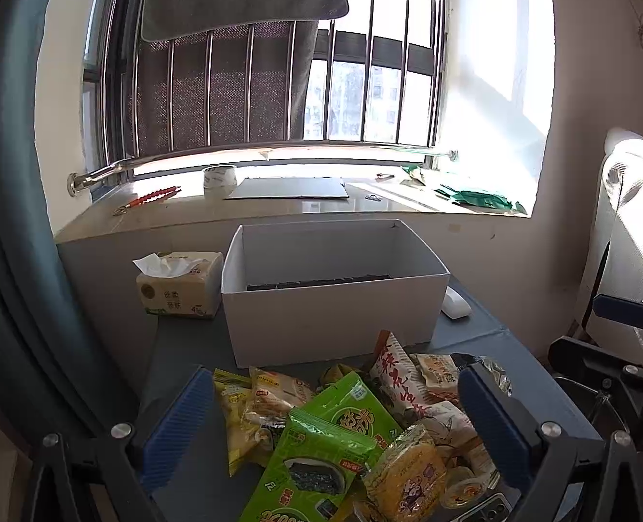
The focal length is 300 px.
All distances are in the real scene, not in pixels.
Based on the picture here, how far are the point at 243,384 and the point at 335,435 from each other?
4.69 inches

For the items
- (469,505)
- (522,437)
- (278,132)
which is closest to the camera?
(522,437)

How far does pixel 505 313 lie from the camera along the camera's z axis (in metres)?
0.816

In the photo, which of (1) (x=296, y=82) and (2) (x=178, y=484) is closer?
(2) (x=178, y=484)

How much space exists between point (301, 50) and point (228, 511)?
1055 millimetres

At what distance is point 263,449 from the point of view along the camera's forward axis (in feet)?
0.717

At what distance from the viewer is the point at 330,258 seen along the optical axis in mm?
543

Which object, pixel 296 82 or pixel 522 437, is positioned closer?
pixel 522 437

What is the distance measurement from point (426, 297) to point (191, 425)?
343 millimetres

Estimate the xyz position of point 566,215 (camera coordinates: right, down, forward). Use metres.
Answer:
(0.757, -0.159, 0.682)

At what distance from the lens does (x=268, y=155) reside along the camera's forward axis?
3.030 ft

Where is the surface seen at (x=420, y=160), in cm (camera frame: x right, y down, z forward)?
(40.9, -42.8, 114.7)

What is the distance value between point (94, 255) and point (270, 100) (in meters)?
0.670

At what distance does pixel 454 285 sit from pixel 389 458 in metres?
0.445

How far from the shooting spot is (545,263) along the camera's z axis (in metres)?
0.756

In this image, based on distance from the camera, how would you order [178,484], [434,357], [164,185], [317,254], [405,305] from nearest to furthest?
[178,484], [434,357], [405,305], [317,254], [164,185]

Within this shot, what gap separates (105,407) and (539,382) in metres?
0.882

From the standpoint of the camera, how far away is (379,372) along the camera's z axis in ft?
0.961

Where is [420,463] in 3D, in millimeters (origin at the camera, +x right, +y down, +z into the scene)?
(81, 168, 194)

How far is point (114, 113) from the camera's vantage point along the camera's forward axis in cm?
73.2

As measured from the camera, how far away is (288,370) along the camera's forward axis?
366mm

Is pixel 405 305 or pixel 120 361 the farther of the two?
pixel 120 361

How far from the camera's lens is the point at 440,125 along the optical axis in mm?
1016
